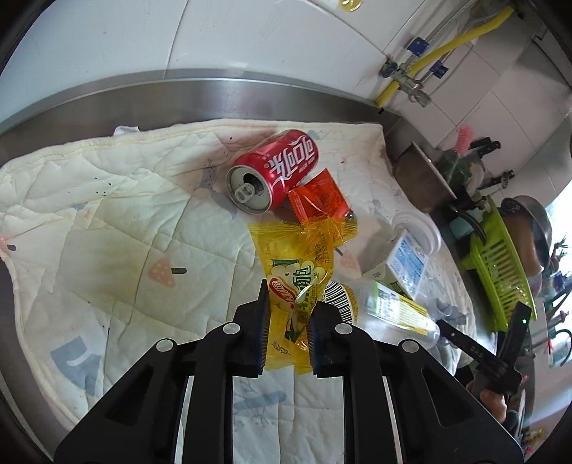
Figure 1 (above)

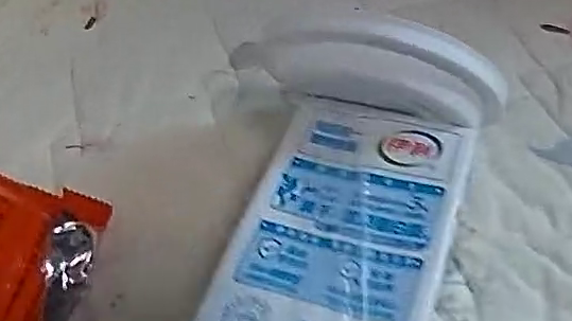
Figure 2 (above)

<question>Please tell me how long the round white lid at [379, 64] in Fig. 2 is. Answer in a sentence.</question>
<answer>It's 8.6 centimeters long.</answer>
